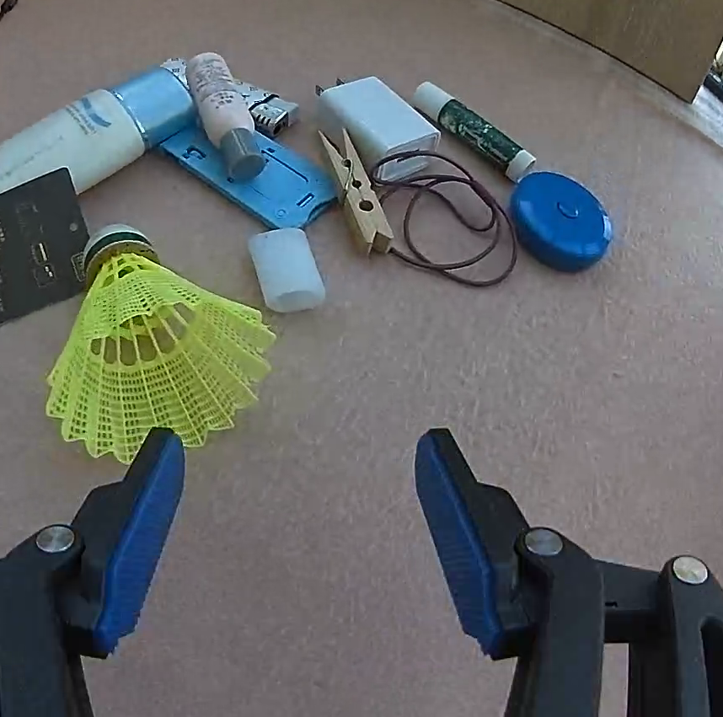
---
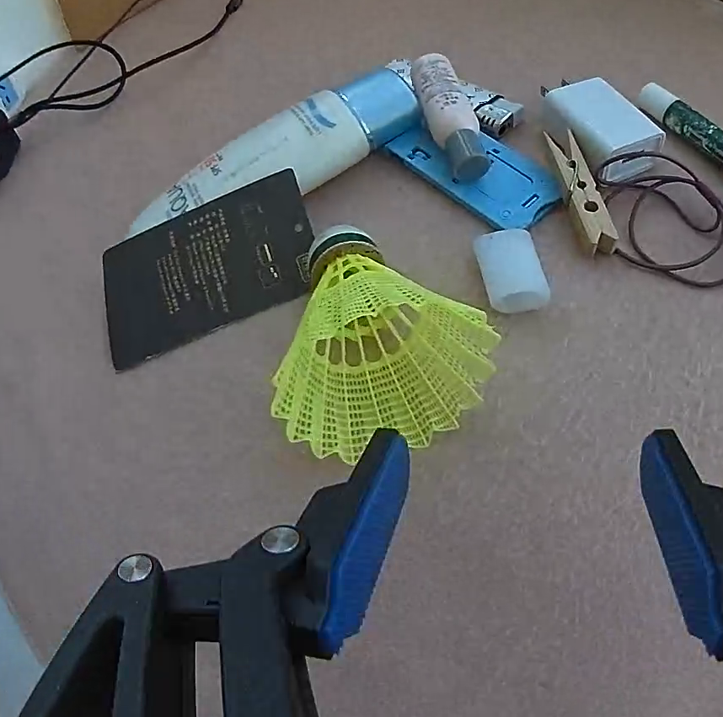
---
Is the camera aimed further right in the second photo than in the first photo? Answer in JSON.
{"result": "no"}
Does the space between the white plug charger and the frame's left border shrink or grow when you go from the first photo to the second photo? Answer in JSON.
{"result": "grow"}
